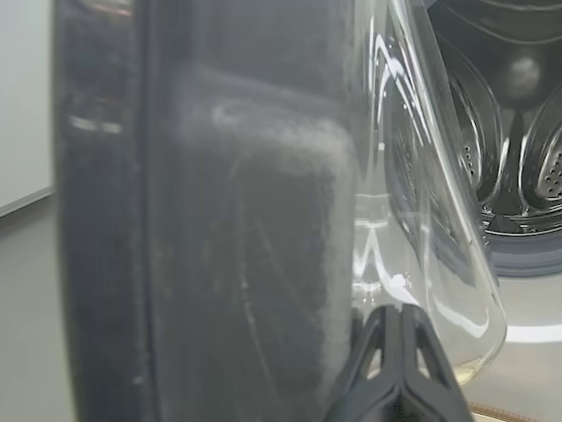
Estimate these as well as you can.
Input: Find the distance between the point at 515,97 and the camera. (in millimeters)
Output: 726 mm
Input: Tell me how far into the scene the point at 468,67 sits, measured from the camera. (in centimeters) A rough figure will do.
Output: 73 cm
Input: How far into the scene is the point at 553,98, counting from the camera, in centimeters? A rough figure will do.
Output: 70 cm
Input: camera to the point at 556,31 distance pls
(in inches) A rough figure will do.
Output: 25 in
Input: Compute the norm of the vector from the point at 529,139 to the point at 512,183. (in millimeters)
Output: 81 mm
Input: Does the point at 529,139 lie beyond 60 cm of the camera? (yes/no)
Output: yes
